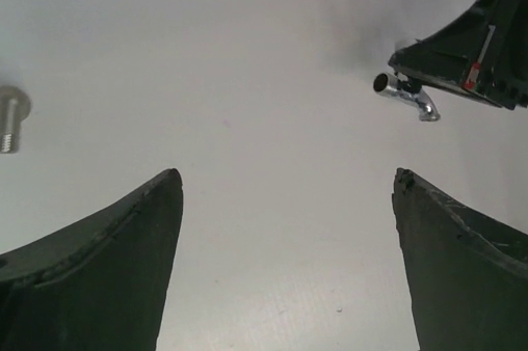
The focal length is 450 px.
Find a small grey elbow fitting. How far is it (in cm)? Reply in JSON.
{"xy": [9, 105], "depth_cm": 29.5}
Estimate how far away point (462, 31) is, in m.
0.352
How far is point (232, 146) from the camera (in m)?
0.380
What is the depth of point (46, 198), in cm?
31.8
